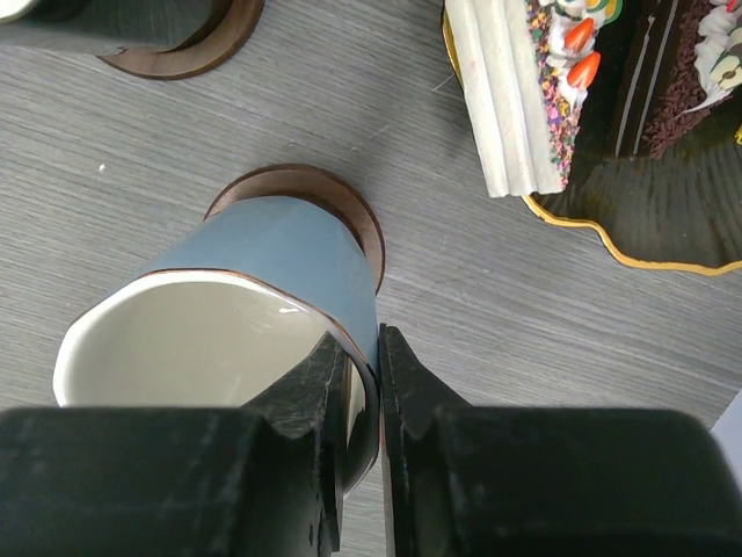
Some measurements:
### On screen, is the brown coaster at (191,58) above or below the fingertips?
above

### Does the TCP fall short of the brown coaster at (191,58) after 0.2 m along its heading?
no

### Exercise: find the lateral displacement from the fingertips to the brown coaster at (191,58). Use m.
0.073 left

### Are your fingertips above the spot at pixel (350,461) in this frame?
yes

